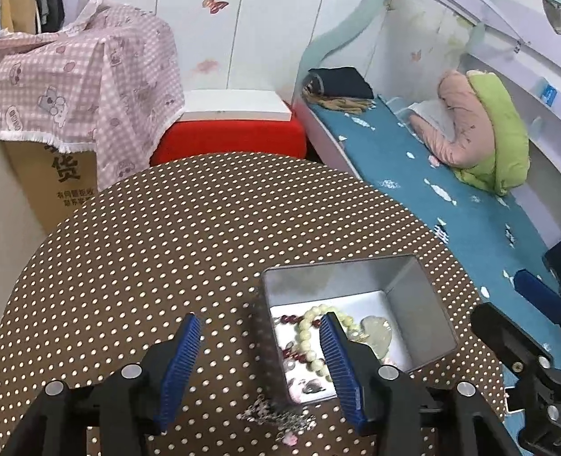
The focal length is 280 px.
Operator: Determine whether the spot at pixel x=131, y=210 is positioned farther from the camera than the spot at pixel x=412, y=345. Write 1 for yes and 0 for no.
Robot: 1
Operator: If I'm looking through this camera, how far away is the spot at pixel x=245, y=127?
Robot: Roughly 120.1 centimeters
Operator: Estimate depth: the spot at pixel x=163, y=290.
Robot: Roughly 23.3 centimeters
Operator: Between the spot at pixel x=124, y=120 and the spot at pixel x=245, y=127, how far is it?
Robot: Roughly 65.4 centimeters
